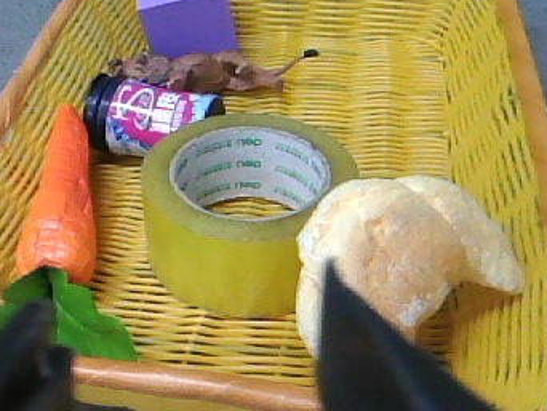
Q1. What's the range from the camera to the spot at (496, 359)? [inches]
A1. 13.3 in.

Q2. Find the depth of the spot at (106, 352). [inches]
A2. 13.4 in.

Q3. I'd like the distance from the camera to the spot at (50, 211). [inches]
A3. 15.2 in.

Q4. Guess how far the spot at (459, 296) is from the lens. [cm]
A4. 39.4 cm.

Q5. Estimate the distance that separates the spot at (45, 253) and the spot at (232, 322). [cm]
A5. 9.7 cm.

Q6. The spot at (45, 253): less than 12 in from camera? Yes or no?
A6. No.

